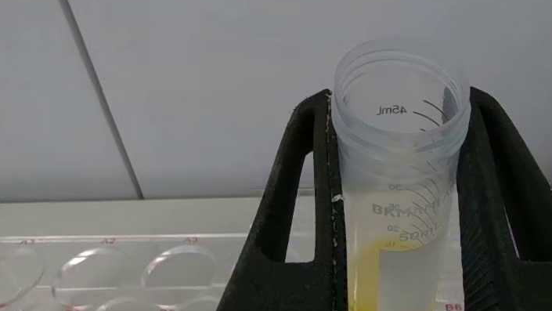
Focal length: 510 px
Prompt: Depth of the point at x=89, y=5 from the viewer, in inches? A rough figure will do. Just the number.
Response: 12

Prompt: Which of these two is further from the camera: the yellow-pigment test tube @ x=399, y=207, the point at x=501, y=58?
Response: point at x=501, y=58

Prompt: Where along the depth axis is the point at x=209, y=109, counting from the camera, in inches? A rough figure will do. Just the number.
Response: 13

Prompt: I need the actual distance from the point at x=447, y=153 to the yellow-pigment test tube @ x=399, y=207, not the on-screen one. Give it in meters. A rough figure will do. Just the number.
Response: 0.02

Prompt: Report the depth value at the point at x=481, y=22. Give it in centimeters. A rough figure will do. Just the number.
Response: 27

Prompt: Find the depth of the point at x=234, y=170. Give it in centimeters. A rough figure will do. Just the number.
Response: 36

